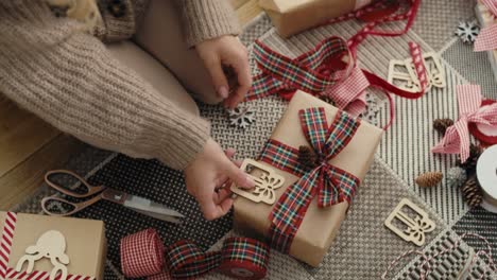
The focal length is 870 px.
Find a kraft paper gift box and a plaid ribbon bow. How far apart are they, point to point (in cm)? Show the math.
Kraft paper gift box: at (314, 216), depth ≈ 111.6 cm
Plaid ribbon bow: at (313, 177), depth ≈ 112.0 cm
Offset across the image ≈ 5.0 cm
Depth offset = 112.0 - 111.6 = 0.4 cm
Distance = sqrt(offset across the image^2 + depth offset^2) = sqrt(5.0^2 + 0.4^2) = 5.0 cm
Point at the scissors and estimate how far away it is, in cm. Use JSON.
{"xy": [103, 195], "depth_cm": 118.5}
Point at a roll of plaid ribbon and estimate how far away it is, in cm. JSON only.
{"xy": [141, 254], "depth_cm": 112.5}
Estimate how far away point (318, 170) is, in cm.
112.5
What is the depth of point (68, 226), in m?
1.105
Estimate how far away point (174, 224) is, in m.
1.202
